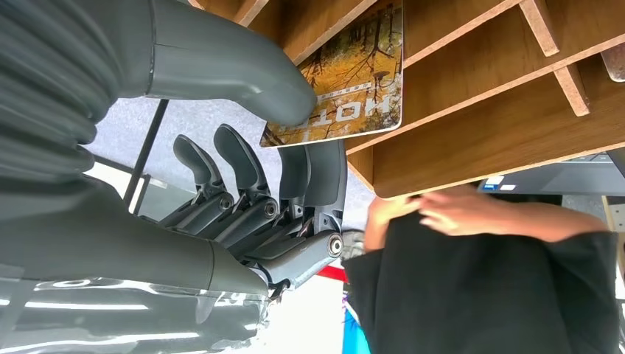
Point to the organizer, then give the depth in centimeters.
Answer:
(479, 111), 12.6 centimeters

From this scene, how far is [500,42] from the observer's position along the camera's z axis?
0.101 metres

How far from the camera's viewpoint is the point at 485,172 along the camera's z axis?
11.5 centimetres

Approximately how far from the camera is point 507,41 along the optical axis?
9.9 cm

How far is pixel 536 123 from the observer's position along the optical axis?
10.9 centimetres

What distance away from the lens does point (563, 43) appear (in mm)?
86

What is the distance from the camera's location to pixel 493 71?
0.099 metres

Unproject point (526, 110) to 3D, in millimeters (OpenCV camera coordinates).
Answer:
(77, -25, 113)

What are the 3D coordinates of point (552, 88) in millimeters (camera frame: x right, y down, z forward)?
(84, -32, 109)

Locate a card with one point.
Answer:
(346, 81)

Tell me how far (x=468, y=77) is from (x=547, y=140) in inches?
1.33

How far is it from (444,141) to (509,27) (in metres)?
0.046

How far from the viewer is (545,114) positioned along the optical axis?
10.8 centimetres

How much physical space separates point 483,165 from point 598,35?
1.93 inches

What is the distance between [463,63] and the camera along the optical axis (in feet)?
0.353

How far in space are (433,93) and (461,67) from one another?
1.2 cm
